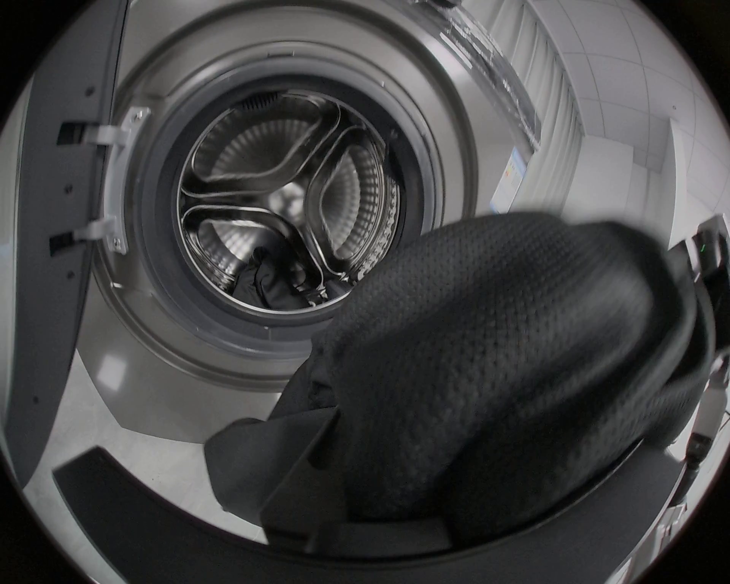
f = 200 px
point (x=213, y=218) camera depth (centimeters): 36.1
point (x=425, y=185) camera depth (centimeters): 20.5
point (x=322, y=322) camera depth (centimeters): 30.4
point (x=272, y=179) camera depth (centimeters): 36.1
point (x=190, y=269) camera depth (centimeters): 19.6
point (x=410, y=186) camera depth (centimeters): 22.6
